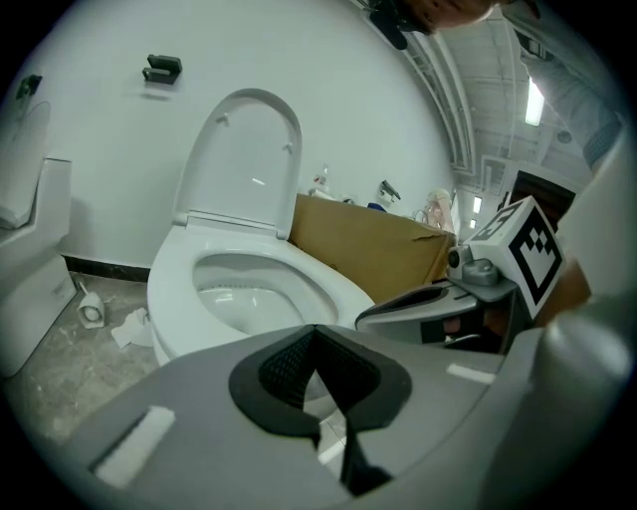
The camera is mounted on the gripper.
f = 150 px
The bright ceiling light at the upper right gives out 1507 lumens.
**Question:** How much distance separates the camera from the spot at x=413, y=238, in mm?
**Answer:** 257 mm

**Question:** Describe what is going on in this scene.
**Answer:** A white toilet with its lid up stands against a pale wall, with a cardboard box beside it and another toilet at the left edge. A person leans in from the upper right, near a gripper device carrying a white cube with black patterned markers. Crumpled white paper lies on the grey floor.

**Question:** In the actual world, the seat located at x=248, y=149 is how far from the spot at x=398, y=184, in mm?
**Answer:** 1455 mm

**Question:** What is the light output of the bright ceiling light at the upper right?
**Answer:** The ceiling light gives out 1507 lumens.

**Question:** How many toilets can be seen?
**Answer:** Two toilets.

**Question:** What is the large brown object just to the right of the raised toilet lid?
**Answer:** It is a cardboard box.

